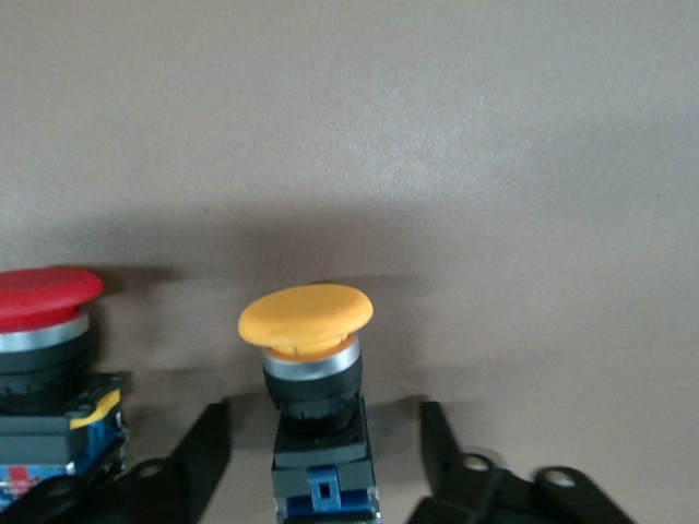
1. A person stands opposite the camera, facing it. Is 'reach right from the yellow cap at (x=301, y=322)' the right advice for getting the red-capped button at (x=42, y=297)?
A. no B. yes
B.
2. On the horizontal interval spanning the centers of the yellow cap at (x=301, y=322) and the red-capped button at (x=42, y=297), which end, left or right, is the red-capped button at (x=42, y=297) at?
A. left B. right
A.
